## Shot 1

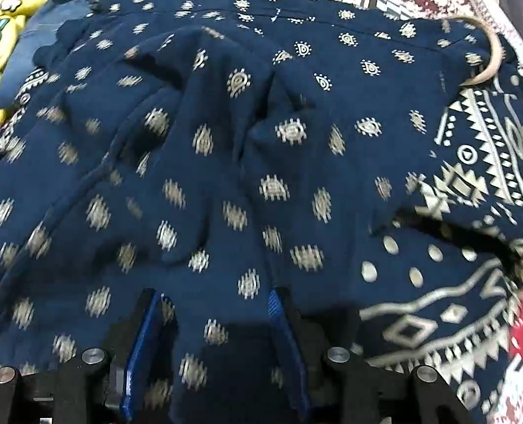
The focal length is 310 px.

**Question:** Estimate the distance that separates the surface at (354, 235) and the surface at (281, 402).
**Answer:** approximately 7.3 cm

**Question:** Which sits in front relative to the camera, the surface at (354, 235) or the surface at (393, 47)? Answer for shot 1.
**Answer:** the surface at (354, 235)

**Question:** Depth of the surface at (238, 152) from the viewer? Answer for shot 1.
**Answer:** approximately 13.6 cm

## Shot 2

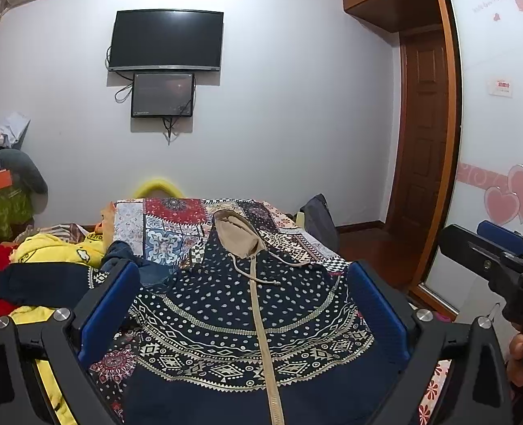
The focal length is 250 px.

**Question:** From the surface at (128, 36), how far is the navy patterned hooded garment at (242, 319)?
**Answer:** approximately 163.3 cm

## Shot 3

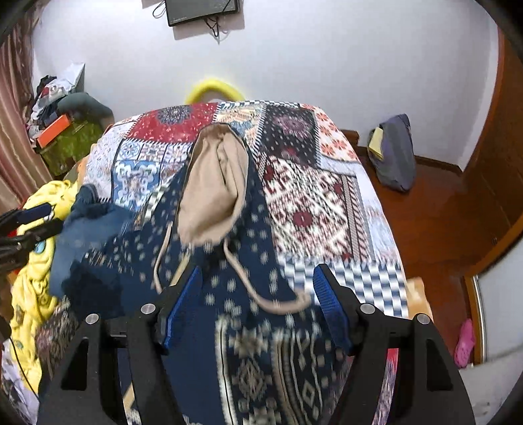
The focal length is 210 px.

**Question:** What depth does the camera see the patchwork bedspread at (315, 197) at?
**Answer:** approximately 38.5 cm

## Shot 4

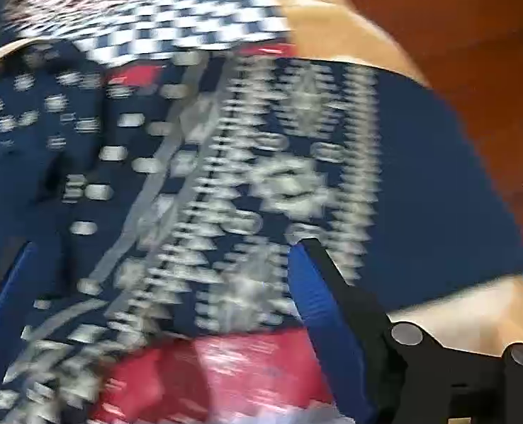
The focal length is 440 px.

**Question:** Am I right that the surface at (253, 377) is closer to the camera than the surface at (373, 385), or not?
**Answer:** no

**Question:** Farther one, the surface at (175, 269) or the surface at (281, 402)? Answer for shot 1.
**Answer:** the surface at (175, 269)

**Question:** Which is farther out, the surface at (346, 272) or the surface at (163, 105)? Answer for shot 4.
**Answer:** the surface at (163, 105)

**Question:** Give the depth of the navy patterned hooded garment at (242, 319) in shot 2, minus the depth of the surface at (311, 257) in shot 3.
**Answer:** 16.4 cm

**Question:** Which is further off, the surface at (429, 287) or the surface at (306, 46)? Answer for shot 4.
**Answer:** the surface at (306, 46)

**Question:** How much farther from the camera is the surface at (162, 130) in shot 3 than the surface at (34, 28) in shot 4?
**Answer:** 17.1 cm

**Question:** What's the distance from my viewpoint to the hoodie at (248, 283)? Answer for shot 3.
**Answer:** approximately 22.1 cm

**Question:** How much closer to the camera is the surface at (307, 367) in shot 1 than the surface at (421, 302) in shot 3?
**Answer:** 15.2 cm

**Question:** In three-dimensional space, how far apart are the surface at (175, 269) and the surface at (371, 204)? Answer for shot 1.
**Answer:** approximately 9.0 cm

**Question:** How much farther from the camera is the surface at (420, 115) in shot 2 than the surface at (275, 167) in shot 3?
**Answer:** 137.7 cm

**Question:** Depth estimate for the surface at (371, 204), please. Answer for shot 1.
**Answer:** approximately 13.3 cm

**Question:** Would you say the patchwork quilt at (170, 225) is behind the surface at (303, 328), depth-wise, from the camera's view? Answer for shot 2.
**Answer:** yes

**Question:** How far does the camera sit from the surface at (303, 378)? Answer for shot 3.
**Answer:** approximately 15.8 cm

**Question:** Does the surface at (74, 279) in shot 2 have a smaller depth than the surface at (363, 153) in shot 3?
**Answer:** yes

